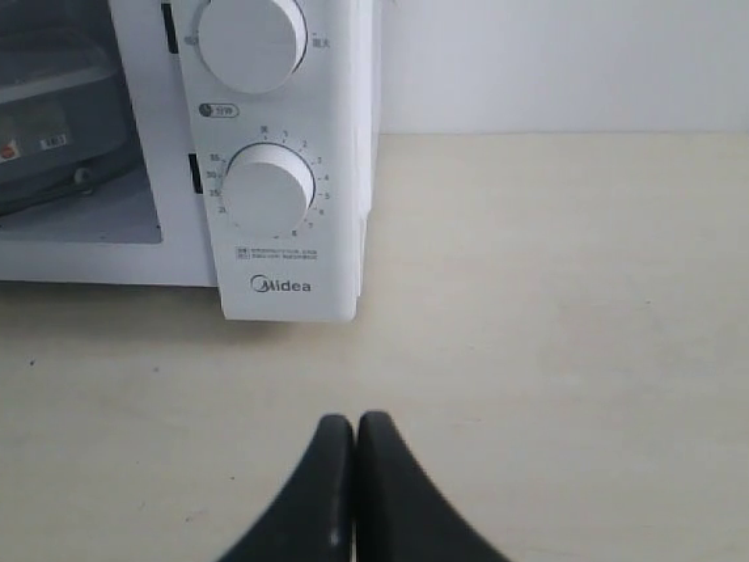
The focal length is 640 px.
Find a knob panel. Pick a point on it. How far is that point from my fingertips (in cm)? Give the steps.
Where the fingertips would meet: at (354, 459), depth ≈ 12.0 cm
Knob panel: at (269, 191), depth ≈ 31.9 cm
Ahead = object depth - fingertip depth = 31.9 - 12.0 = 19.9 cm
Right of the fingertips ≈ -4.3 cm
Down from the fingertips ≈ -7.9 cm
Straight-line distance = √(ahead² + right² + down²) = √(19.9² + (-4.3)² + (-7.9)²) = 21.8 cm
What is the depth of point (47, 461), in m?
0.330
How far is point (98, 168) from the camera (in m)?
0.470
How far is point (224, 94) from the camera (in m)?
0.304
